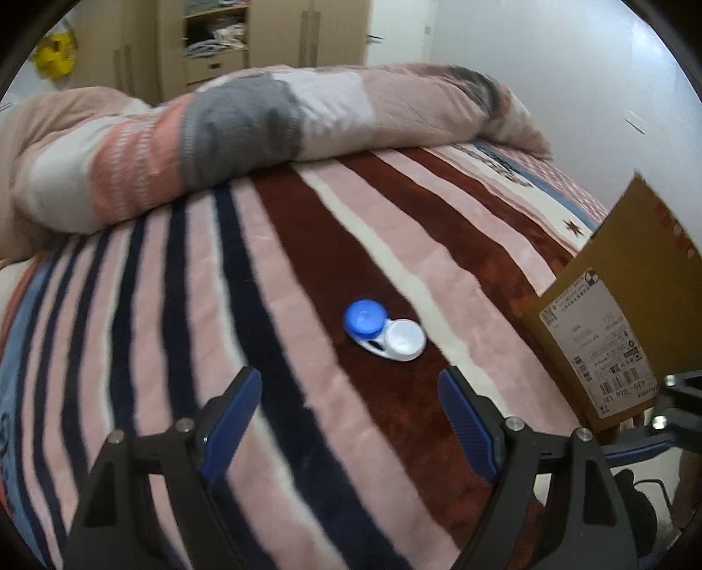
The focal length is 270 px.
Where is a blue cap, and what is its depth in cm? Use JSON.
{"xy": [364, 319], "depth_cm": 19.6}
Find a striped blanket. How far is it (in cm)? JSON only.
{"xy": [137, 321], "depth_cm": 19.9}
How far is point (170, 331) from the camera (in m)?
0.20
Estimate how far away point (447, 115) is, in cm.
48.8
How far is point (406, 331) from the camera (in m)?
0.20
